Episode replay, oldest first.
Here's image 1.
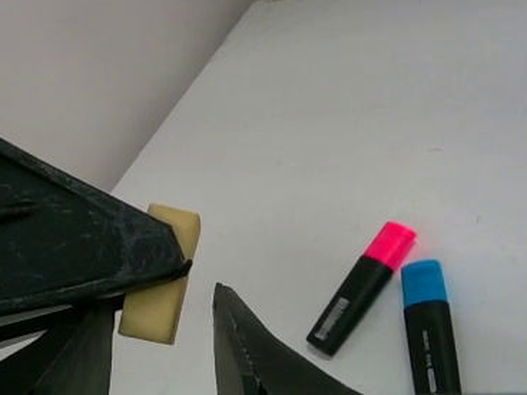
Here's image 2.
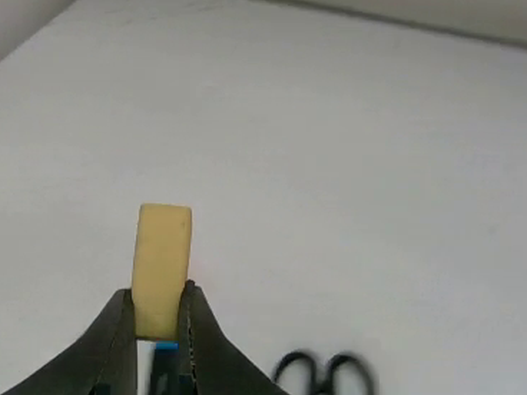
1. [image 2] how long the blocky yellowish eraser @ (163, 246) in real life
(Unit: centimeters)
About 3.3 centimetres.
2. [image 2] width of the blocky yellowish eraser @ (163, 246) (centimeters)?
About 1.3 centimetres.
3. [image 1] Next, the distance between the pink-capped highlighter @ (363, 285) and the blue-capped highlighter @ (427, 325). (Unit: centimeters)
About 5.6 centimetres.
